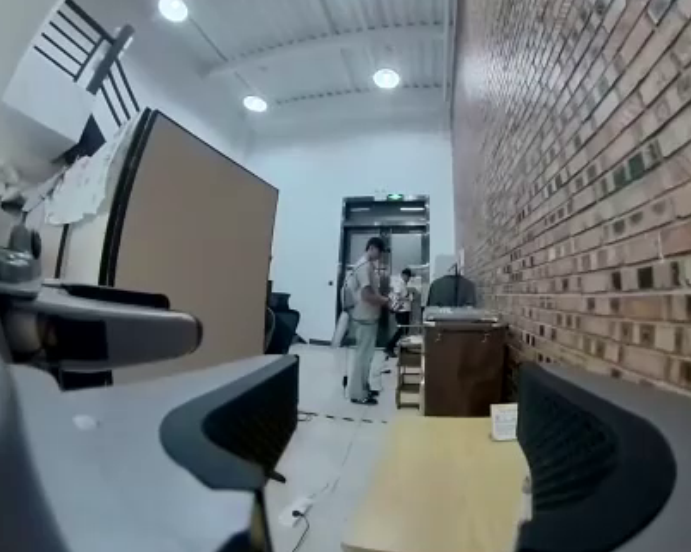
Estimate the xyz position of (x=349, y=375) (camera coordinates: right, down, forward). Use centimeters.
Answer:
(2.2, 108.2, 281.8)

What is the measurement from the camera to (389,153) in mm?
5244

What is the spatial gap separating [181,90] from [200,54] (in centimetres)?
93.8

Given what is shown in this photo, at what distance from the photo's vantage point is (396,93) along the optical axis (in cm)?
518.5

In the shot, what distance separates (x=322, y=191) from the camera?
571.3 cm

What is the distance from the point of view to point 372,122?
5.38 metres

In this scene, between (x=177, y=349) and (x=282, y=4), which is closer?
(x=177, y=349)

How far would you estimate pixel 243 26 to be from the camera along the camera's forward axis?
11.906 ft

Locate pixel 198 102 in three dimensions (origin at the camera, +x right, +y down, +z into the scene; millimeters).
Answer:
(-3531, -3693, 4920)

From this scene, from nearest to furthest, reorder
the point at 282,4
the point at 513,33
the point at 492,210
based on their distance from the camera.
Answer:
1. the point at 513,33
2. the point at 492,210
3. the point at 282,4

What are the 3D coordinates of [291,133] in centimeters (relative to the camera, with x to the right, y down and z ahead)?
(-150.1, -352.2, 603.6)

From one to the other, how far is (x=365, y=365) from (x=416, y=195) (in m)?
3.71

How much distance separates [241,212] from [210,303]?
1.617 feet

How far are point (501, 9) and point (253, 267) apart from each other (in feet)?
6.95

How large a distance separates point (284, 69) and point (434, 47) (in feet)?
10.89

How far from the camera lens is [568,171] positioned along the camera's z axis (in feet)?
1.90

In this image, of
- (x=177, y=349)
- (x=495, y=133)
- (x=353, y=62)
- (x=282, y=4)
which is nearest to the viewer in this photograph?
(x=177, y=349)

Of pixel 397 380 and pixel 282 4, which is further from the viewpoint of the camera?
pixel 282 4

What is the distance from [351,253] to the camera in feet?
18.51

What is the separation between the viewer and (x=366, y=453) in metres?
1.81

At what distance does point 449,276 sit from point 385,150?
12.711ft

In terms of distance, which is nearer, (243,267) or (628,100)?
(628,100)

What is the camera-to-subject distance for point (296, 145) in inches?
235.06
